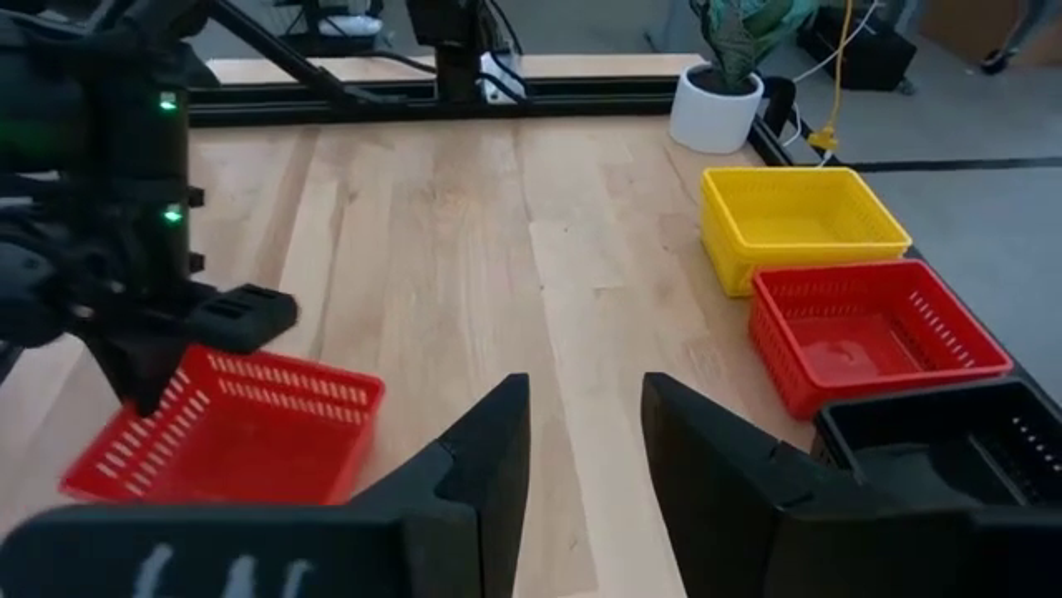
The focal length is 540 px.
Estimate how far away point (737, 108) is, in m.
0.61
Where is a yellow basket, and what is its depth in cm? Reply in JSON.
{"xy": [787, 216], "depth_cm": 54.0}
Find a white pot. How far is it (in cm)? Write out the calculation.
Position in the image: (714, 117)
Opposite edges: (674, 102), (752, 119)
Span in pixels = √((752 − 674)² + (119 − 102)²) = 80 px
Real span ≈ 9.2 cm
Depth = focal length × real span ÷ span in pixels = 540 × 9.2 ÷ 80 = 62.1 cm
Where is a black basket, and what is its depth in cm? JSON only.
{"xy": [953, 446], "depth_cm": 38.6}
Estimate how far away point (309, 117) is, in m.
0.65
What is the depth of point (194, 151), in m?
0.61
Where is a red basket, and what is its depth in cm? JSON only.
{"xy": [865, 331], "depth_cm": 46.1}
